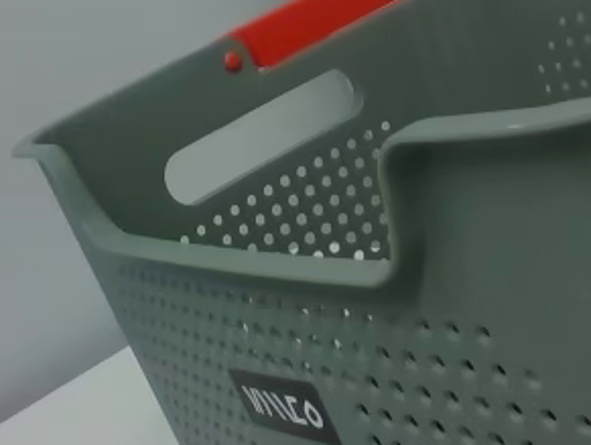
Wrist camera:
distance the point at (27, 222) and the point at (29, 389)
A. 11.8 centimeters B. 21.0 centimeters C. 37.5 centimeters
-> A
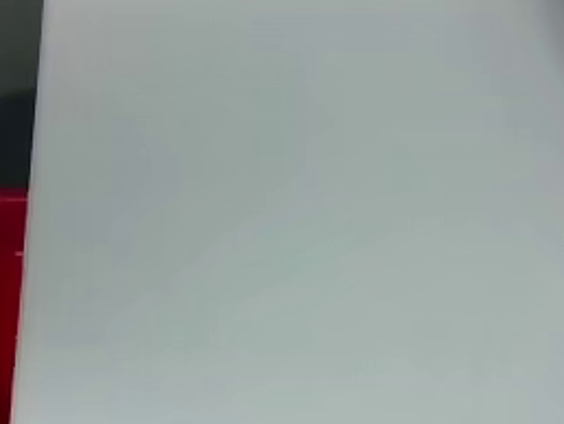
distance the point at (333, 171) and the point at (401, 221)
-> 1.6 centimeters
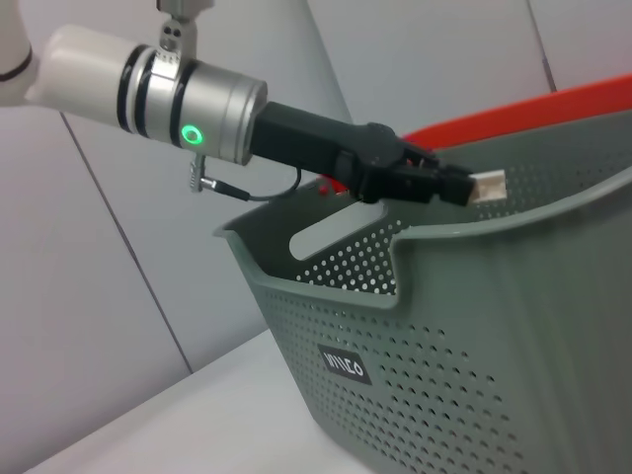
distance the point at (603, 380) and the point at (366, 445)
A. 21.5 centimeters B. 41.5 centimeters
-> A
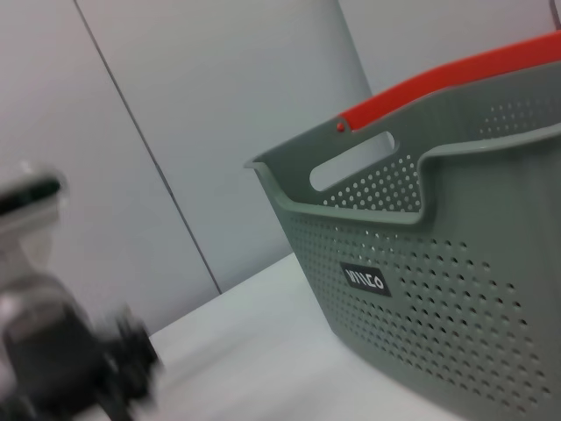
distance the point at (507, 198) and the point at (250, 348)
A. 25.5 centimeters B. 42.5 centimeters
-> B
